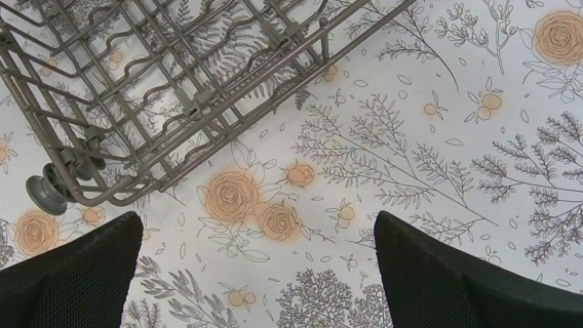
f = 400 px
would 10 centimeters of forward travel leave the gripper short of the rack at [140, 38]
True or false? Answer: True.
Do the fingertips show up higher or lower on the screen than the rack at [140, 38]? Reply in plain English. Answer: In the picture, the fingertips appear lower than the rack at [140, 38].
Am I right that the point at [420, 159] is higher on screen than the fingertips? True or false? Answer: True.
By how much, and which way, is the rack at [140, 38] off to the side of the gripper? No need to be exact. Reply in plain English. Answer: The left/right displacement of the rack at [140, 38] relative to the tool tip is 0.09 meters to the left.
